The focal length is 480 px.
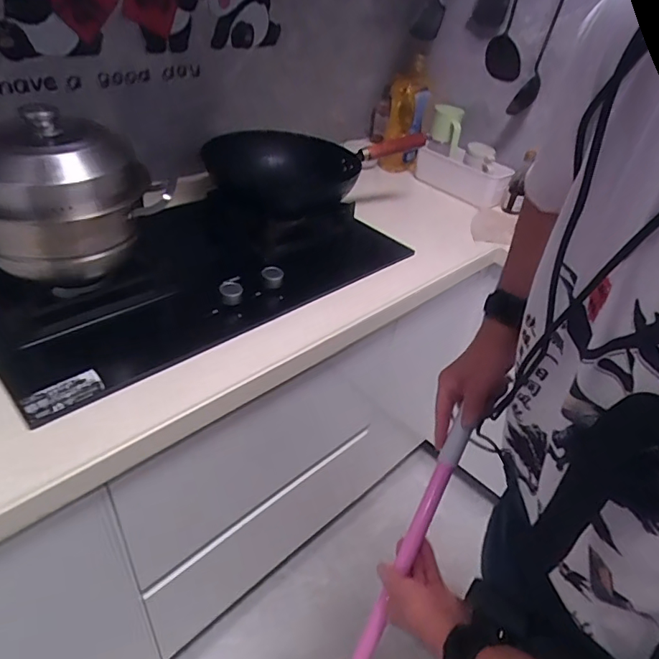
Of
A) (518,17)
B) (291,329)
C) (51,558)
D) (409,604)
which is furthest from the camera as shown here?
(518,17)

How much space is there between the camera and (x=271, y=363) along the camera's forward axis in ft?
2.39

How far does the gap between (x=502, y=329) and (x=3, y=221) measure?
64.5 cm

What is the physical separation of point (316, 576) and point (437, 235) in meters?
0.94

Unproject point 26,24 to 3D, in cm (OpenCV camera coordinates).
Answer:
(-50.9, -51.2, 81.5)

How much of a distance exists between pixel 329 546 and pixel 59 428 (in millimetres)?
958

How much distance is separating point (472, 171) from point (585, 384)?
3.532ft

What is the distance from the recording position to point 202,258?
2.861 ft

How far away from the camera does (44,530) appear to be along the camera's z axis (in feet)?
1.93

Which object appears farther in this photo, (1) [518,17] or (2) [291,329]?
(1) [518,17]

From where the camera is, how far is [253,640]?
3.812ft

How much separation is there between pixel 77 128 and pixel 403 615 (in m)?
0.77

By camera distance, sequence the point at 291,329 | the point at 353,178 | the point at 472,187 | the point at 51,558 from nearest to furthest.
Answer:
the point at 51,558
the point at 291,329
the point at 353,178
the point at 472,187

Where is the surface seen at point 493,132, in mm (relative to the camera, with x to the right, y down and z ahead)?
(433, -520, 1279)

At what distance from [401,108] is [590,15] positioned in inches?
17.64

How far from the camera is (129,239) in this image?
71.6 cm

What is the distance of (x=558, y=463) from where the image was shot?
0.39 meters

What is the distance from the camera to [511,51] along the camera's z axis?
109.5cm

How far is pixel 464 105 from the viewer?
1.32 metres

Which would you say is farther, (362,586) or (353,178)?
(362,586)

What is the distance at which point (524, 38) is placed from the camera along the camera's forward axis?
1114 mm

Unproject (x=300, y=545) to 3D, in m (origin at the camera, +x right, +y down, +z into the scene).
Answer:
(-0.078, 0.579, 1.297)
